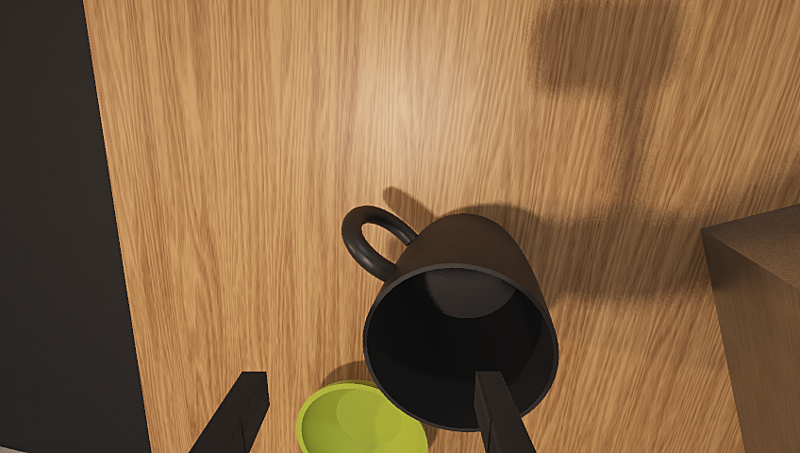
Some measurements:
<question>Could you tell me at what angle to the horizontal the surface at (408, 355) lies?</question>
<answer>88 degrees</answer>
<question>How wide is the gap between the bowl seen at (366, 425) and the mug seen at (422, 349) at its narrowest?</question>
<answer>0.053 m</answer>
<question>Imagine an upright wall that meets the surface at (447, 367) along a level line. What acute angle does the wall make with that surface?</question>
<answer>3 degrees</answer>
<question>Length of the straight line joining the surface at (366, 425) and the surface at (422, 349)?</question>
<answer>0.117 m</answer>
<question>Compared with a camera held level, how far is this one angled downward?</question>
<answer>70 degrees</answer>
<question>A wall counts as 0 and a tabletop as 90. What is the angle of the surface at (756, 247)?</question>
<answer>0 degrees</answer>
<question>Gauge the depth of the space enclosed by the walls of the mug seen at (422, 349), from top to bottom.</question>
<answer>0.091 m</answer>
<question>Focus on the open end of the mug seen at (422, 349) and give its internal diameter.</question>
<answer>0.080 m</answer>
